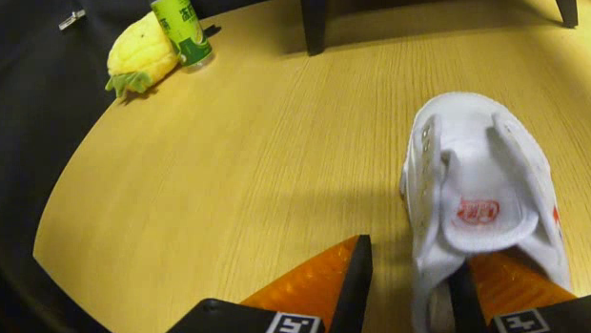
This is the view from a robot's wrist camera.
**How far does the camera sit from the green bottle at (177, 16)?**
0.393 meters

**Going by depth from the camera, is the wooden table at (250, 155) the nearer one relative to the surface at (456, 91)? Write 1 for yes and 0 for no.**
0

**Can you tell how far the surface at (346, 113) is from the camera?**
0.268 meters

